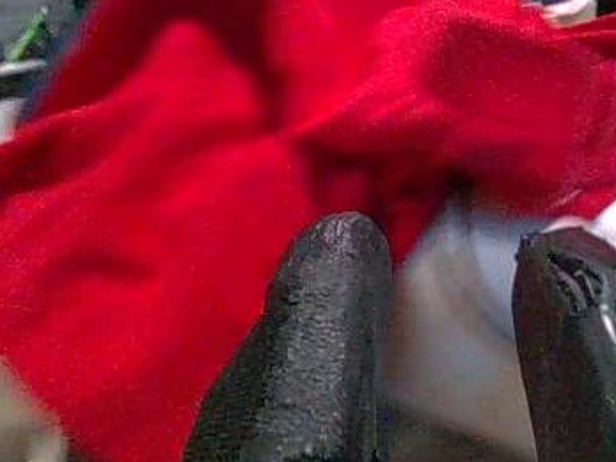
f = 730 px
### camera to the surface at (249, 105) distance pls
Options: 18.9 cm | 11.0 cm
18.9 cm

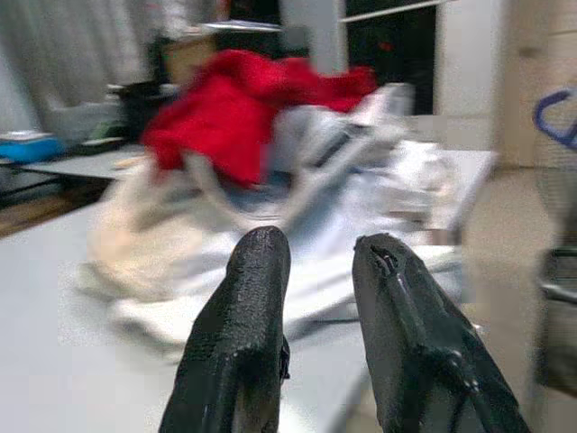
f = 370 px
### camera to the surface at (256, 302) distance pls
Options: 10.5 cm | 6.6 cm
6.6 cm

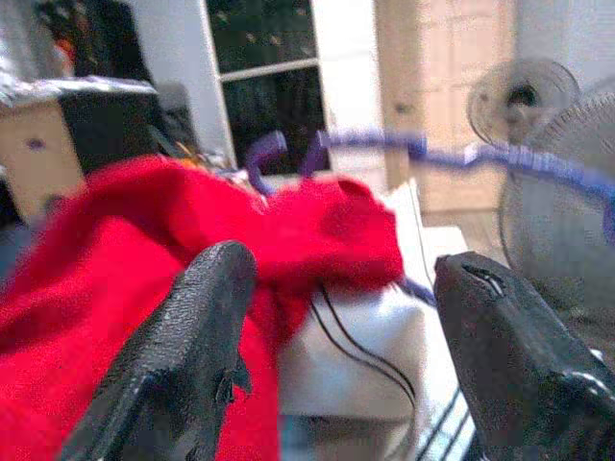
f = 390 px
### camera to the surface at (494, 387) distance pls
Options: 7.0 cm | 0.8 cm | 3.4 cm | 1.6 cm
7.0 cm

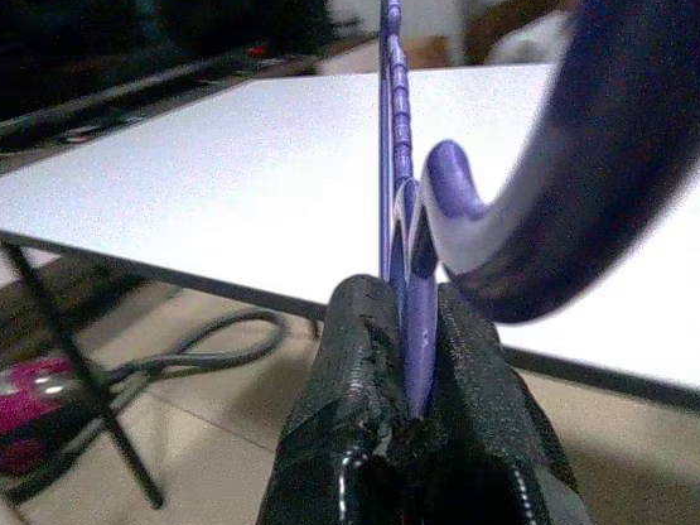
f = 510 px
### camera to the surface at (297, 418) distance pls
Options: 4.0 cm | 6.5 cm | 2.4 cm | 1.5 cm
6.5 cm

